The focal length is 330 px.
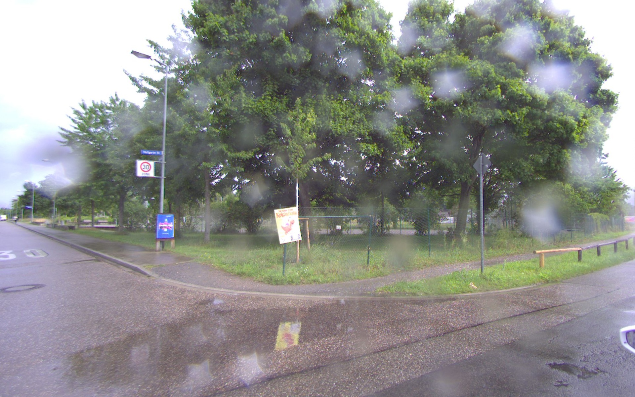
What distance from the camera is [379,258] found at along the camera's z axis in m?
9.60

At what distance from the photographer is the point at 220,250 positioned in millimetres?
11772

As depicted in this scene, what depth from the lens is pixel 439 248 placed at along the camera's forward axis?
14.3 m

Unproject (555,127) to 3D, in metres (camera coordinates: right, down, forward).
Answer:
(9.39, -2.80, 12.99)

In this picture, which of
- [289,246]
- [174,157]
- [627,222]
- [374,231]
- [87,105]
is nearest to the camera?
[289,246]

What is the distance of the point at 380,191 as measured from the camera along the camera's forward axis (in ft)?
92.4

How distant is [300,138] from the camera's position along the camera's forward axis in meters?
11.0

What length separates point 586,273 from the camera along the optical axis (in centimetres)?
855

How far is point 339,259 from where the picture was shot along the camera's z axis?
9956 millimetres

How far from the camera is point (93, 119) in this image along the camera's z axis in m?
24.4

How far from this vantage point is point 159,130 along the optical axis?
578 inches

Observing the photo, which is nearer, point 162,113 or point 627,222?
point 162,113

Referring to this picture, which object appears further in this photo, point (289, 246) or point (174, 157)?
point (174, 157)

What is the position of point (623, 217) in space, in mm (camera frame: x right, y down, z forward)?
(44495, 2388, 47652)

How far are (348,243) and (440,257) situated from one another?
674 cm

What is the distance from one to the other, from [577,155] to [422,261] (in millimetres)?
9399

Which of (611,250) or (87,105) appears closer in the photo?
(611,250)

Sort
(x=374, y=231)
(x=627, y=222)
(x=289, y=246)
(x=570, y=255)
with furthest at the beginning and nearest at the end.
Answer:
1. (x=627, y=222)
2. (x=374, y=231)
3. (x=570, y=255)
4. (x=289, y=246)

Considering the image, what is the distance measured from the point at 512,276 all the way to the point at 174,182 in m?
15.6

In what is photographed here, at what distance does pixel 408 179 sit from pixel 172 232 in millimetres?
19598

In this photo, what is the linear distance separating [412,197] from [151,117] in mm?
20949

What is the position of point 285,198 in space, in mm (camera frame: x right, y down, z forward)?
(-2194, -151, 20568)

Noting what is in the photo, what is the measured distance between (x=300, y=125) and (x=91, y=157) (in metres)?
19.5
